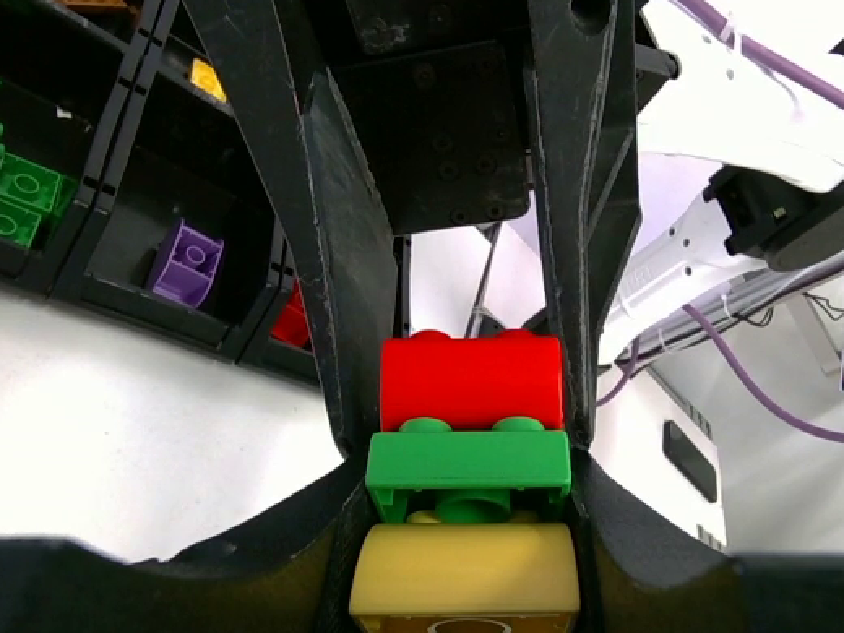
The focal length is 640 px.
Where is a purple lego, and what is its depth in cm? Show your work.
Pixel: (187, 260)
Edges: (172, 299), (199, 232)
Size in the image = √((199 - 172)² + (299 - 232)²) = 72 px
Physical size ≈ 5.2 cm
Depth = focal length · physical size / size in the image = 640 · 5.2 / 72 = 46.2 cm
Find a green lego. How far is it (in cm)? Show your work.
Pixel: (471, 471)
Edges: (367, 472), (568, 468)
Size in the image = √((568 - 367)² + (472 - 468)²) = 201 px
Physical size ≈ 3.0 cm
Depth = focal length · physical size / size in the image = 640 · 3.0 / 201 = 9.6 cm
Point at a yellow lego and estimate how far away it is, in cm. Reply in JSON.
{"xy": [465, 606], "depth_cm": 8.3}
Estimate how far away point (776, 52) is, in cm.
31.9
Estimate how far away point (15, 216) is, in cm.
38.8
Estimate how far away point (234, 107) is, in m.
0.119
